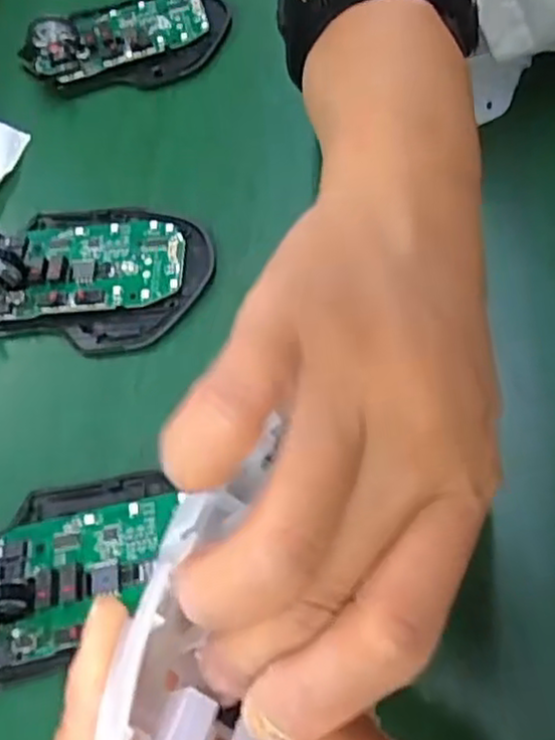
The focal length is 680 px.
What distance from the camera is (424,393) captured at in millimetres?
144

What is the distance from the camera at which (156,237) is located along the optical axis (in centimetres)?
32.4

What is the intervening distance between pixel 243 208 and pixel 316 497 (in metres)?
0.228

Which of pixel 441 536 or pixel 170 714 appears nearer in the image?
pixel 441 536

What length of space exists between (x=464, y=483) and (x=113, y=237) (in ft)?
0.772

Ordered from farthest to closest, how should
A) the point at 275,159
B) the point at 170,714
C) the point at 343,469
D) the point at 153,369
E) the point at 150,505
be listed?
the point at 275,159, the point at 153,369, the point at 150,505, the point at 170,714, the point at 343,469

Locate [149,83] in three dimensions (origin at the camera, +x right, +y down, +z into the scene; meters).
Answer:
(-0.072, -0.160, 0.373)

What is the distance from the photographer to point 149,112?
1.212 feet

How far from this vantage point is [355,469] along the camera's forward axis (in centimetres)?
13.9

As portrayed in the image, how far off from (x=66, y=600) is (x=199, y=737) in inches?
4.79

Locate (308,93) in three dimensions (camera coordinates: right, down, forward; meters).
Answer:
(0.010, -0.095, 0.222)

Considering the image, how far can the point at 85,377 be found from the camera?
1.042 ft

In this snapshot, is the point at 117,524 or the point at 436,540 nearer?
the point at 436,540

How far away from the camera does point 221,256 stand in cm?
32.2

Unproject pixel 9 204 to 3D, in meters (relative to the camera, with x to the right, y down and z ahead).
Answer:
(-0.133, -0.085, 0.353)

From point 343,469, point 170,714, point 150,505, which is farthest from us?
point 150,505

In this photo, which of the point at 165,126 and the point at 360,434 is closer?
the point at 360,434

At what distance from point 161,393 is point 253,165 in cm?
13.0

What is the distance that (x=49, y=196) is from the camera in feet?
1.160

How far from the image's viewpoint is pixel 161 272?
317 millimetres

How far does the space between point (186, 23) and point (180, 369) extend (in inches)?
8.27

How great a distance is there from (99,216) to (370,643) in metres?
0.265

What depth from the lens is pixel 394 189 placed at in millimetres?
174
